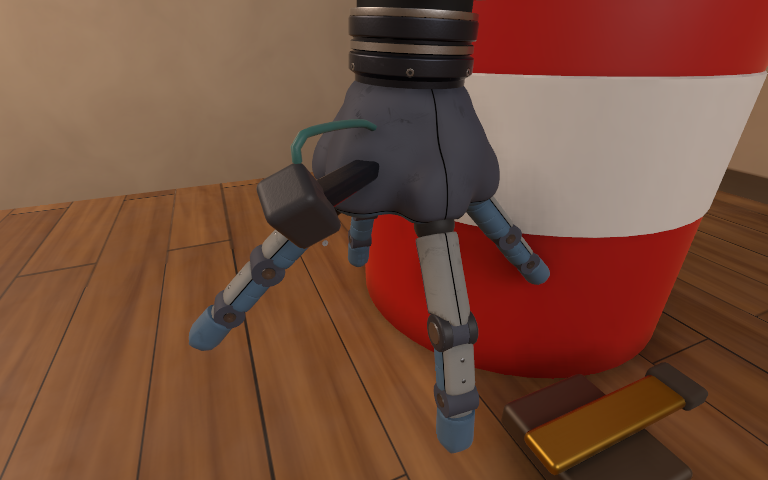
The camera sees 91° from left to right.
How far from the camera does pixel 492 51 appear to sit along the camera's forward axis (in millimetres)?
250

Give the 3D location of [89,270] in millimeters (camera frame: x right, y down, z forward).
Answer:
(-404, 42, 524)

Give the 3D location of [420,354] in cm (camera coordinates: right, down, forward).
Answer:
(3.7, 11.6, 38.6)

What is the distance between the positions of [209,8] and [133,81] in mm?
505

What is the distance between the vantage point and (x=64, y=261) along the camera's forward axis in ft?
1.787

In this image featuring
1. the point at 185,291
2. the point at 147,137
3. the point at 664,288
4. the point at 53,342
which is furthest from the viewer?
the point at 147,137

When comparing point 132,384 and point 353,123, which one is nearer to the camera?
point 353,123

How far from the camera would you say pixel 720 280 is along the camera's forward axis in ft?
1.661

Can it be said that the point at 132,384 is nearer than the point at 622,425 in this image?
No

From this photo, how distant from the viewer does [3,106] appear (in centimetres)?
168.3

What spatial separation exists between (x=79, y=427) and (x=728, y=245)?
845 millimetres

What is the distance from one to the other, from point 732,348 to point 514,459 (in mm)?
287

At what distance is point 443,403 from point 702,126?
0.842 feet

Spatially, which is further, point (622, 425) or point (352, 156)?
point (622, 425)

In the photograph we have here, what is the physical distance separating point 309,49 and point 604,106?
2135mm

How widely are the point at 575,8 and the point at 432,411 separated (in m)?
0.309

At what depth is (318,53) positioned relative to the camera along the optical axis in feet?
6.899

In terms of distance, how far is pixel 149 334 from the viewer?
41.0 cm

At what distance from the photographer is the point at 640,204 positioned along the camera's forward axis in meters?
0.278

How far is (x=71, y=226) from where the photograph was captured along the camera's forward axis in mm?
646

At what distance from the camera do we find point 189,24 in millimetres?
1822

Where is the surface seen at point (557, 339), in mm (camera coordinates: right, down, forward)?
(153, 88, 337)

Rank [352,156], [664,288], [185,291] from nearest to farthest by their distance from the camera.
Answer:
[352,156] → [664,288] → [185,291]
